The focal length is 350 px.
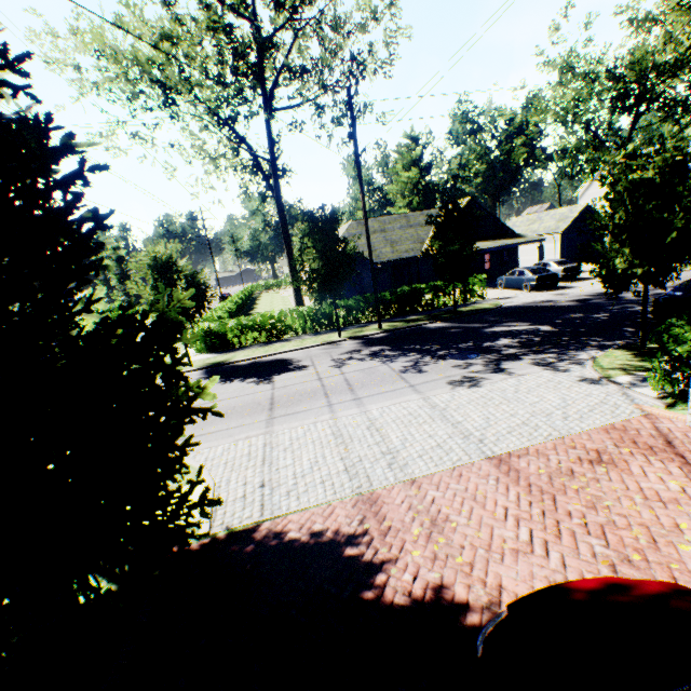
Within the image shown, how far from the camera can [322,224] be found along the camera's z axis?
682 inches

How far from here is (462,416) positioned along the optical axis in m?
8.66

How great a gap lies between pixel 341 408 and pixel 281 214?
16580 mm

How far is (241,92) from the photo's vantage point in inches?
823

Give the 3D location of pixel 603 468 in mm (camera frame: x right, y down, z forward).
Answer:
(4393, 2091, 5895)

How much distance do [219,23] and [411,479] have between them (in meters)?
20.5

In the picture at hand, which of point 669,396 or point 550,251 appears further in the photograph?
point 550,251

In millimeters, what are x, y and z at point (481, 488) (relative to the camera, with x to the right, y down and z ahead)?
(2344, 2475, 5977)

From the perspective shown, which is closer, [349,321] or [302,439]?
[302,439]

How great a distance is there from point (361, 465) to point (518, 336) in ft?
34.3

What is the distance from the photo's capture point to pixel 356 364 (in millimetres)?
14344

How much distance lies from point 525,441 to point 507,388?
2767 mm

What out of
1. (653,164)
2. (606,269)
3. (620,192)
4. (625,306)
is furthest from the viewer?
(625,306)

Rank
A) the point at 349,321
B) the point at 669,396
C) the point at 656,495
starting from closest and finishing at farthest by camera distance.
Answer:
the point at 656,495 → the point at 669,396 → the point at 349,321

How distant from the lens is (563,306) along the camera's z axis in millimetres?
18531

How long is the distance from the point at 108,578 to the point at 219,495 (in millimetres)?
2159

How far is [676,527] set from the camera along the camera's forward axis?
4348 millimetres

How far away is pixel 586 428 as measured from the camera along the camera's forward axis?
7.45 meters

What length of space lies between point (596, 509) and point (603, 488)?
23.5 inches

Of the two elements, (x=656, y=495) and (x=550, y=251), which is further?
(x=550, y=251)

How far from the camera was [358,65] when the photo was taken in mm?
17266

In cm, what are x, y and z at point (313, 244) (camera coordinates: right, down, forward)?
(-154, -489, 1675)

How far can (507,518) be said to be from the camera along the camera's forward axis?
5.08 metres
